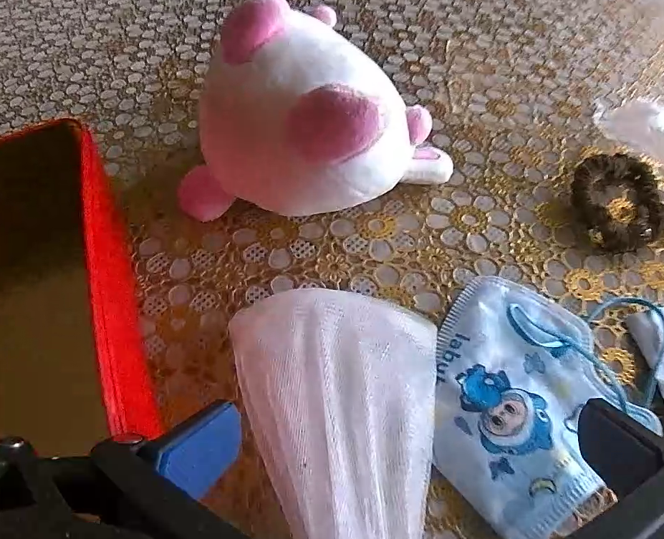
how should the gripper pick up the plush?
Gentle squeeze around its soft body
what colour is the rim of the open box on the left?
Bright red
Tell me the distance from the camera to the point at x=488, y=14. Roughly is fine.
41 centimetres
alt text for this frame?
A gripper's view of a plush toy, fabric items, a scrunchie and an open box on a lace-patterned surface.
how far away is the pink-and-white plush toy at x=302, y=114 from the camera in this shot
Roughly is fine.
21 centimetres
